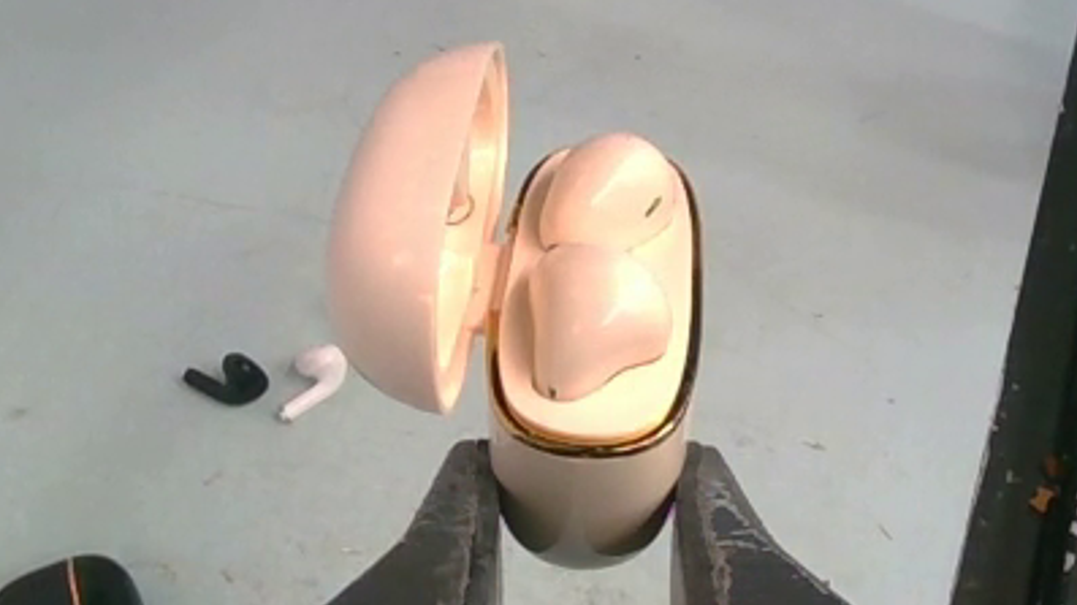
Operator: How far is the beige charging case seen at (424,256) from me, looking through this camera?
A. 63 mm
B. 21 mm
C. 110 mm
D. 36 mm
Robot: C. 110 mm
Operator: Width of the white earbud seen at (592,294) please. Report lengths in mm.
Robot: 14 mm
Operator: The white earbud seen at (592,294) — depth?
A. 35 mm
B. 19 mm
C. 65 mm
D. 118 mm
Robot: D. 118 mm
